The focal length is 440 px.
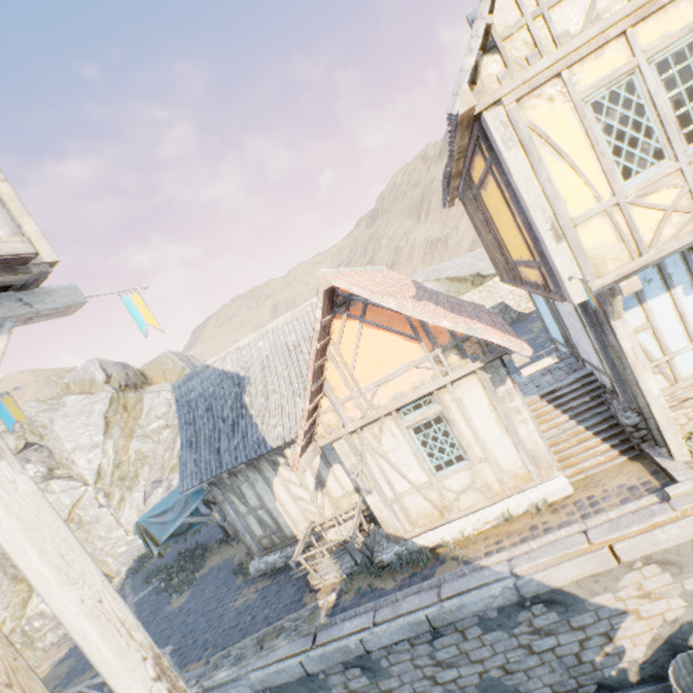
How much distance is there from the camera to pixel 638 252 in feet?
20.3

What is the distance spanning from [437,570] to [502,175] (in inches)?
298

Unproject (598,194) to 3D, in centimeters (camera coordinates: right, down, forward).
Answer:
(356, -211, 616)

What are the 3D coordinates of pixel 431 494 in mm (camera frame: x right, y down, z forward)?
(1924, 3318, 9541)

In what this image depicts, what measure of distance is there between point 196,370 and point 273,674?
931 centimetres

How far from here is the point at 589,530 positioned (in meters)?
7.31

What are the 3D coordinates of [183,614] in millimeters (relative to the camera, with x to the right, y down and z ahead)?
(-5057, 8456, 13717)

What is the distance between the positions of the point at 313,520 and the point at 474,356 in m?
7.50

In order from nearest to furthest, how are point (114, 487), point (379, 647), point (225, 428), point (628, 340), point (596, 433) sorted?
1. point (628, 340)
2. point (379, 647)
3. point (596, 433)
4. point (225, 428)
5. point (114, 487)

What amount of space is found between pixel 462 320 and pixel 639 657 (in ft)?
22.8

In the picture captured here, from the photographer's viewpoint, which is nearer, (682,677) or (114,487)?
(682,677)

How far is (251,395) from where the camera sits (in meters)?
13.7

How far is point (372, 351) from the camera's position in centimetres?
905

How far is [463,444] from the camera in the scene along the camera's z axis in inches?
360

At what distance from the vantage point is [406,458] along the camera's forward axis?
375 inches

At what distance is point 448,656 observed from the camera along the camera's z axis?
7990 mm

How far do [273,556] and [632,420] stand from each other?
10.5 meters

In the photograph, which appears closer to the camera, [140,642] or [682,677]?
[140,642]

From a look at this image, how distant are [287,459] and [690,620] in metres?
9.69

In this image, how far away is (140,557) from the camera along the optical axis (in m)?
21.8

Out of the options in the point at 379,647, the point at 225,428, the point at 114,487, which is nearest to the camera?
the point at 379,647

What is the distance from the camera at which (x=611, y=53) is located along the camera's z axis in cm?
589
